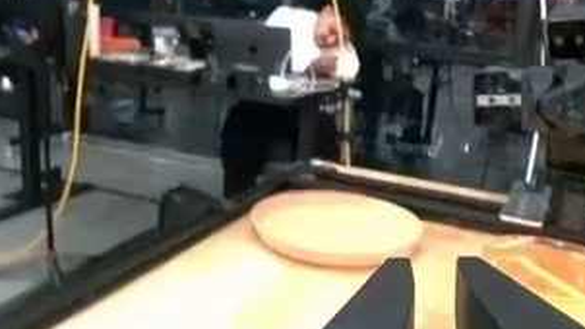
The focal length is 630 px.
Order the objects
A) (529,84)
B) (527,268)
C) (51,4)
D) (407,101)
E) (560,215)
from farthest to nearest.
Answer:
(407,101)
(51,4)
(560,215)
(527,268)
(529,84)

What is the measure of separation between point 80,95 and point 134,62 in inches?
9.33

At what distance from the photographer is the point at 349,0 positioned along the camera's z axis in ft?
11.795

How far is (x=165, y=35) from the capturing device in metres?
2.697

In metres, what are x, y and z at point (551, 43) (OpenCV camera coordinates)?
(0.249, -0.117, 0.577)

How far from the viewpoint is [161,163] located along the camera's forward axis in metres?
3.819

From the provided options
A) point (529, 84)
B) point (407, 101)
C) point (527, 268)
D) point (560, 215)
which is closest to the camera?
point (529, 84)

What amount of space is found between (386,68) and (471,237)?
2.945 m

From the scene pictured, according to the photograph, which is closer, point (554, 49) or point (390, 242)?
point (554, 49)

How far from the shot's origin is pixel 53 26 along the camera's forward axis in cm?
233.8

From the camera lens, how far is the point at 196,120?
3864 mm

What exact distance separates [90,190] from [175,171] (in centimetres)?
53.9

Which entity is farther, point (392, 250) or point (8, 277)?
point (8, 277)

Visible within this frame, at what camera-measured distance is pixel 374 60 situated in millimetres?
3588

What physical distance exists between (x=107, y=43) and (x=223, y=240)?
6.930ft

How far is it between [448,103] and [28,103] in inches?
83.56

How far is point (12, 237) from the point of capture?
107.76 inches

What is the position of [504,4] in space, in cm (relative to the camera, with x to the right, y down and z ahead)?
(118.0, -88.8, 336.7)

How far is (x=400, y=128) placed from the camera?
11.868 ft

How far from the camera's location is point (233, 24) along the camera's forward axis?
97.74 inches

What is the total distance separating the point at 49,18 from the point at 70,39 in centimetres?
10.9

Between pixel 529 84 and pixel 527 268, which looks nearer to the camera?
pixel 529 84

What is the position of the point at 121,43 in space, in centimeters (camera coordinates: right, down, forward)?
(-67.6, -48.6, 262.7)
